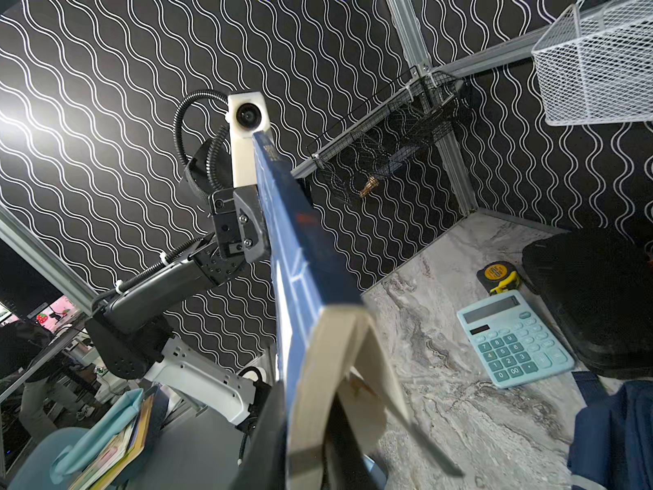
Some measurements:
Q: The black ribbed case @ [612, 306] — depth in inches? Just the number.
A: 17.5
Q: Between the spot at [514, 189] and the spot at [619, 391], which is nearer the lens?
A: spot at [619, 391]
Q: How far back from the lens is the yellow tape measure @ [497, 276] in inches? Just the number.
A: 24.6
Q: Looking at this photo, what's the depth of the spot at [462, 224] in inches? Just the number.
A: 34.0
